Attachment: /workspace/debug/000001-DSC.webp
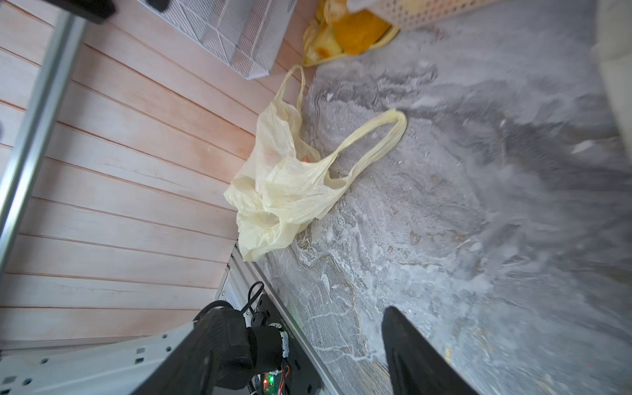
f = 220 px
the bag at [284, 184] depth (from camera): 38.9 centimetres
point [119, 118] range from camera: 44.7 centimetres
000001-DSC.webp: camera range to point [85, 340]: 50.5 centimetres
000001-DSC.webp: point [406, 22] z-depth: 33.2 centimetres
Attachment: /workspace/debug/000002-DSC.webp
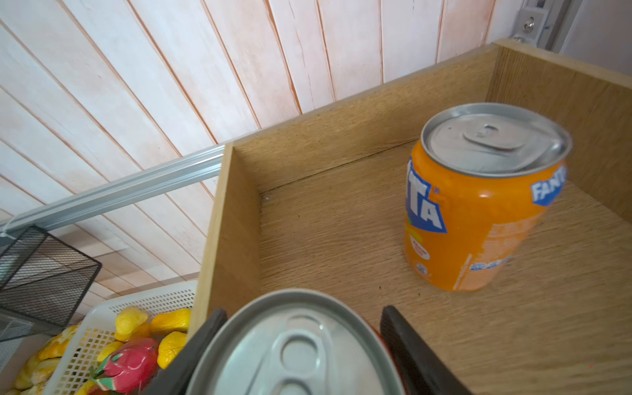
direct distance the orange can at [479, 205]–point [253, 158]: 22.5 centimetres
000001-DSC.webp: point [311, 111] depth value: 54.4 centimetres
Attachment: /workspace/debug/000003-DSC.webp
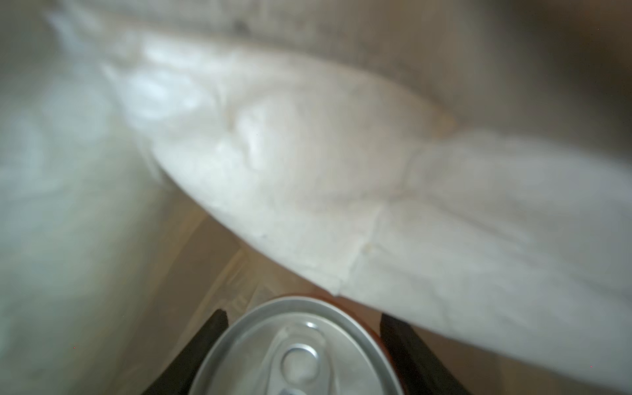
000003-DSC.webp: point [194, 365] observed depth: 6.5 centimetres
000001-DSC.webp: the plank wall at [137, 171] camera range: 48.5 centimetres
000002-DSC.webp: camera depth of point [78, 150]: 33.4 centimetres
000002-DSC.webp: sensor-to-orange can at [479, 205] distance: 10.2 centimetres
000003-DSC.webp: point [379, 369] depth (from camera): 7.6 centimetres
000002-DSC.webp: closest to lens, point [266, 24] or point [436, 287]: point [436, 287]
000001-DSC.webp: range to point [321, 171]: 35.3 centimetres
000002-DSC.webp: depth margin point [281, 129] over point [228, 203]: 5.2 centimetres
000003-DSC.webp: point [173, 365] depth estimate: 6.5 centimetres
